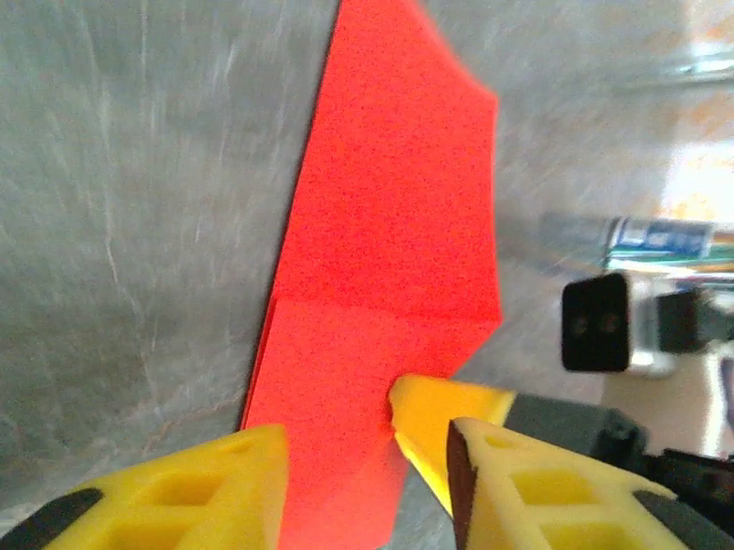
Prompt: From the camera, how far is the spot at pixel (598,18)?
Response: Somewhere near 295 mm.

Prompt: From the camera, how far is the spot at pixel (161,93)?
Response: Somewhere near 94 mm.

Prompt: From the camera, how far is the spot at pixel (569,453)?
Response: Somewhere near 74 mm.

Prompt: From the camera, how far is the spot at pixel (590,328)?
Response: Somewhere near 190 mm.

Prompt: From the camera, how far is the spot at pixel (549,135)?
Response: Somewhere near 262 mm.

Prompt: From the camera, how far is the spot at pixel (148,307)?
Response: Somewhere near 100 mm.

